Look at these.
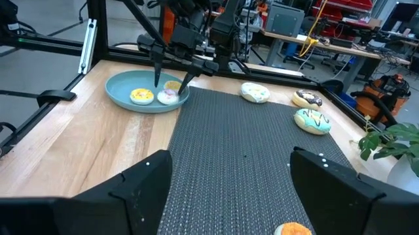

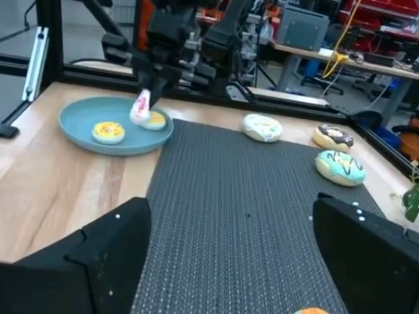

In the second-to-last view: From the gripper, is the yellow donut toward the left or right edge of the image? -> left
